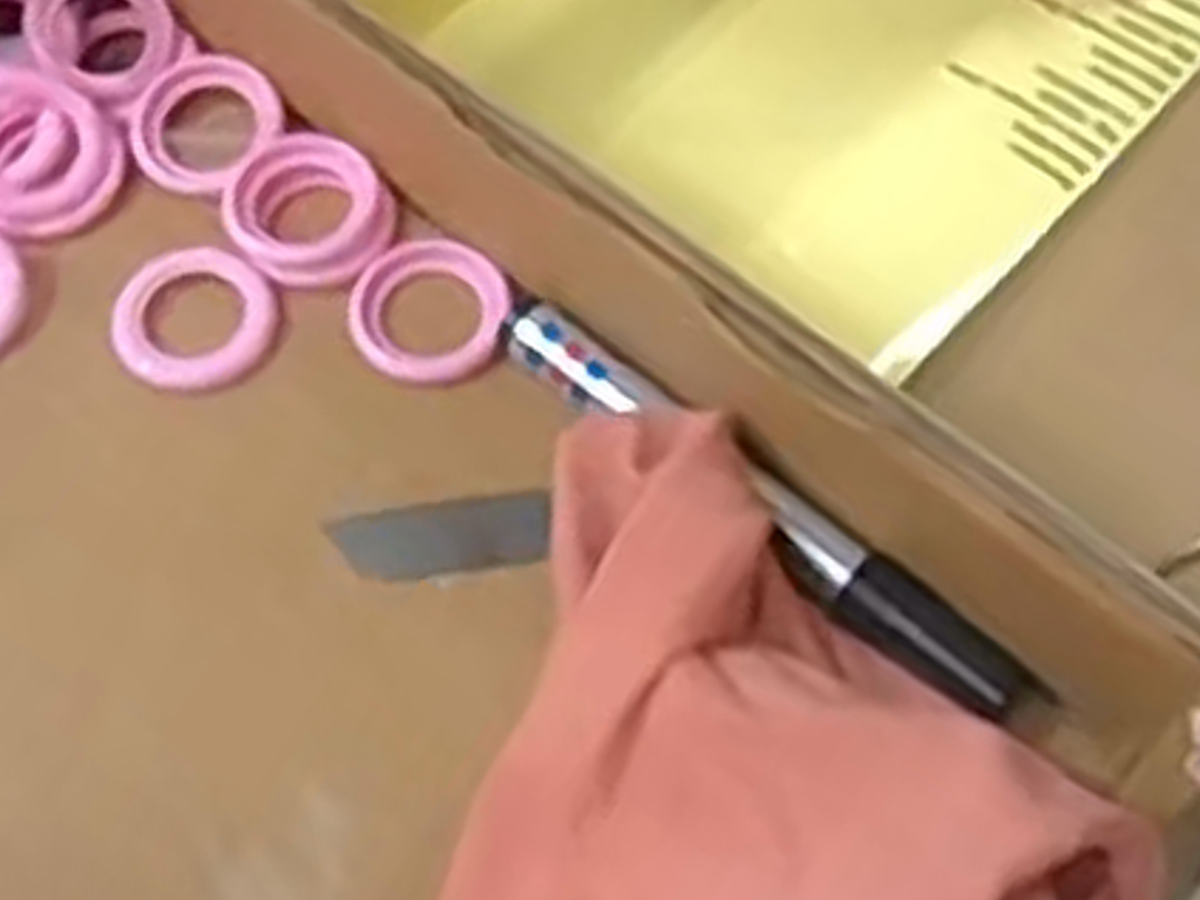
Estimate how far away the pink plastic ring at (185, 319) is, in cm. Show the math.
Edges: (109, 319), (282, 319)
True size across the view ≈ 4.0 cm
Apparent size = 282 − 109 = 173 px
Focal length ≈ 1970 px
Distance from the camera = focal length × true size ÷ apparent size = 1970 × 4.0 ÷ 173 = 45.5 cm
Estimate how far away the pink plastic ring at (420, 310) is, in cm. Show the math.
Edges: (346, 310), (514, 310)
True size across the view ≈ 3.9 cm
Apparent size = 514 − 346 = 168 px
Distance from the camera = focal length × true size ÷ apparent size = 1970 × 3.9 ÷ 168 = 45.7 cm
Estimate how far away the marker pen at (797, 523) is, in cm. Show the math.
Edges: (512, 314), (1023, 717)
True size across the view ≈ 14.0 cm
Apparent size = √((1023 − 512)² + (717 − 314)²) = 651 px
Distance from the camera = focal length × true size ÷ apparent size = 1970 × 14.0 ÷ 651 = 42.4 cm
